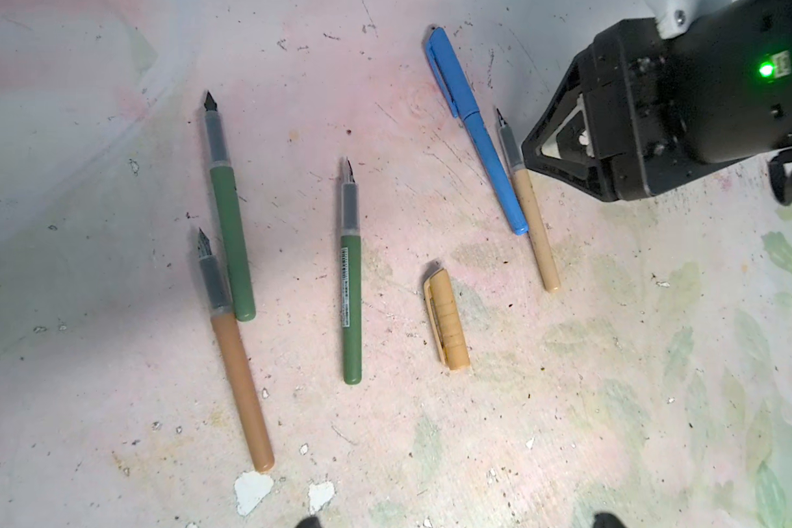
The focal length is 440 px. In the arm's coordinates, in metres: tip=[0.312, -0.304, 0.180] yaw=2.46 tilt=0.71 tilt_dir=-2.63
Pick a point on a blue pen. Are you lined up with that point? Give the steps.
Blue pen: at (443, 63)
Going straight down, the gripper lands at: (370, 421)
Error right in the picture ≈ 0.037 m
Error up in the picture ≈ 0.209 m
Picture right, in the arm's axes = (cos(yaw), sin(yaw)) = (cos(2.46), sin(2.46)) = (-0.777, 0.630)
Picture up, in the arm's axes = (-sin(yaw), cos(yaw)) = (-0.630, -0.777)
Move = error right · picture right + error up · picture up = 0.037 · (-0.777, 0.630) + 0.209 · (-0.630, -0.777) = (-0.160, -0.139) m
New position = tip + move = (0.312, -0.304) + (-0.160, -0.139) = (0.152, -0.443) m
Distance to move = √((-0.160)² + (-0.139)²) = 0.212 m
Lined up (within 0.02 m)? 0.212 ≥ 0.02, so no
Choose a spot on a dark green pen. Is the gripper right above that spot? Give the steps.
Dark green pen: at (352, 301)
Going straight down, the gripper lands at: (370, 421)
Error right in the picture ≈ -0.013 m
Error up in the picture ≈ 0.063 m
Picture right, in the arm's axes = (cos(yaw), sin(yaw)) = (cos(2.46), sin(2.46)) = (-0.777, 0.630)
Picture up, in the arm's axes = (-sin(yaw), cos(yaw)) = (-0.630, -0.777)
Move = error right · picture right + error up · picture up = -0.013 · (-0.777, 0.630) + 0.063 · (-0.630, -0.777) = (-0.030, -0.057) m
New position = tip + move = (0.312, -0.304) + (-0.030, -0.057) = (0.282, -0.361) m
Distance to move = √((-0.030)² + (-0.057)²) = 0.064 m
Lined up (within 0.02 m)? 0.064 ≥ 0.02, so no
